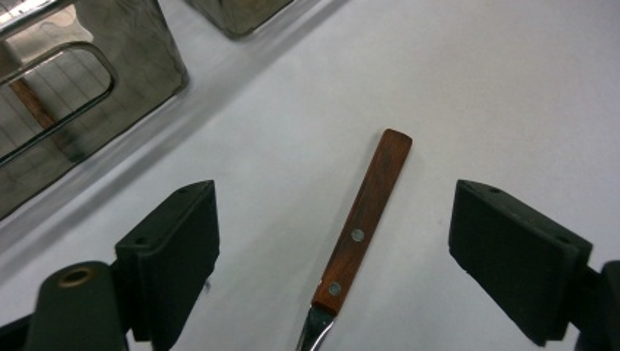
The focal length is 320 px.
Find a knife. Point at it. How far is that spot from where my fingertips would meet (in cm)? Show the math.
Where the fingertips would meet: at (337, 196), depth ≈ 11.4 cm
Knife: at (363, 220), depth ≈ 15.6 cm
Forward = object depth - fingertip depth = 15.6 - 11.4 = 4.2 cm
Right of the fingertips ≈ 1.7 cm
Down from the fingertips ≈ 1.4 cm
Total distance = √(forward² + right² + down²) = √(4.2² + 1.7² + 1.4²) = 4.7 cm
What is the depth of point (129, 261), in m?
0.062
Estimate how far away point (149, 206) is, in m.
0.158
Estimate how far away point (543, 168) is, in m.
0.179
